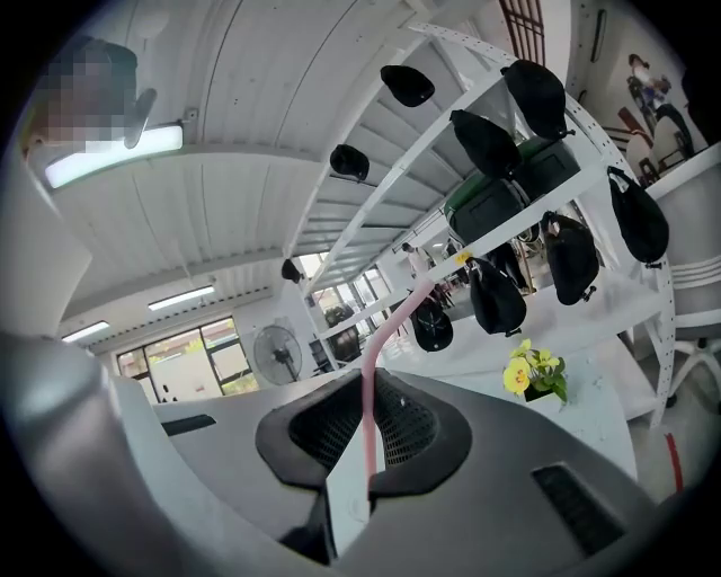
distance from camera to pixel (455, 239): 0.65 meters
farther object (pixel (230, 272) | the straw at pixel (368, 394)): Pixel (230, 272)
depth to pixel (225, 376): 3.11 meters
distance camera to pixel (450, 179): 0.84 meters
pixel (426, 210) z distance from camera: 1.11 meters
